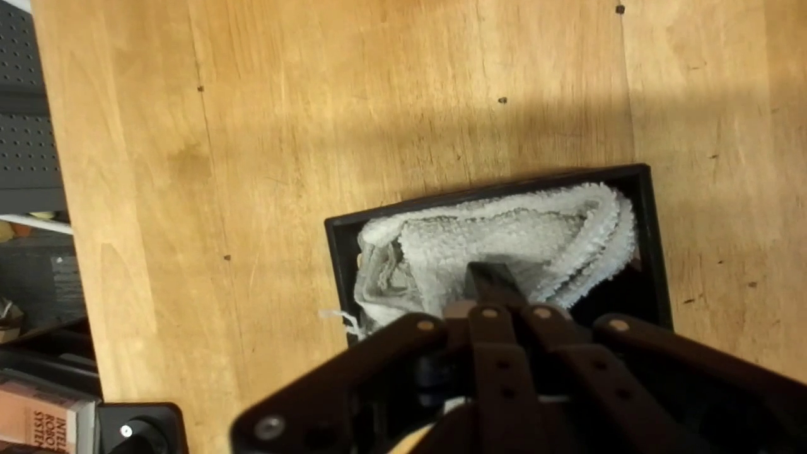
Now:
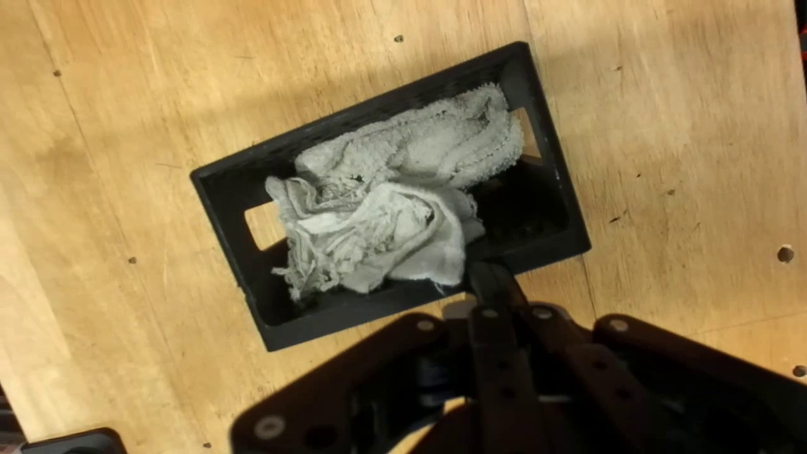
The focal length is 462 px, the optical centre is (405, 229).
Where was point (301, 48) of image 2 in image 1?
[412, 96]
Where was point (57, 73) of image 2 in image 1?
[200, 88]
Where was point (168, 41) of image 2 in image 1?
[298, 74]
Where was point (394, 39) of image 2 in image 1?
[499, 100]
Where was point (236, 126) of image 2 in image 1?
[341, 156]
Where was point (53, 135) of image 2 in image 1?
[185, 139]
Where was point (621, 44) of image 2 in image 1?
[720, 134]
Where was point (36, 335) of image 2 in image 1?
[132, 308]
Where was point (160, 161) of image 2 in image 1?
[269, 175]
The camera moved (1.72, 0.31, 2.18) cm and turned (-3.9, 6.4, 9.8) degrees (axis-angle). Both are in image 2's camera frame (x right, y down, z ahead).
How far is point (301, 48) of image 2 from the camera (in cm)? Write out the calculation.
Match in image 1: (412, 96)
Lens distortion: small
With the camera's turn undone = (412, 96) rotated by (3.9, -6.4, -9.8) degrees = (334, 65)
Parallax in x = 334 - 301 = 33 px
Pixels from centre = 334 - 405 = -71 px
Depth = (focal length × move right - pixels from centre × move ahead) / parallax = (462 × 1.72 - (-71) × 2.18) / 33 = (794.64 - (-154.78)) / 33 = 949.42 / 33 = 28.8 cm
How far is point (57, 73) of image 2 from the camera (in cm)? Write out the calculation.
Match in image 1: (200, 88)
Lens distortion: small
With the camera's turn undone = (200, 88) rotated by (3.9, -6.4, -9.8) degrees = (103, 88)
Parallax in x = 103 - 57 = 46 px
Pixels from centre = 103 - 405 = -302 px
Depth = (focal length × move right - pixels from centre × move ahead) / parallax = (462 × 1.72 - (-302) × 2.18) / 46 = (794.64 - (-658.36)) / 46 = 1453 / 46 = 31.6 cm
